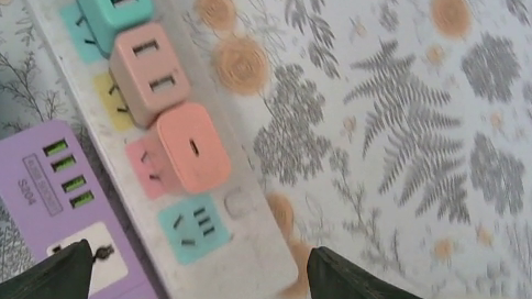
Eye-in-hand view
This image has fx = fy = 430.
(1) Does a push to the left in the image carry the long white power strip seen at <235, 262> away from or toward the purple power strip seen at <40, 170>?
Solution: toward
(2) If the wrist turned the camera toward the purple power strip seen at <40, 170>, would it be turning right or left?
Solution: left
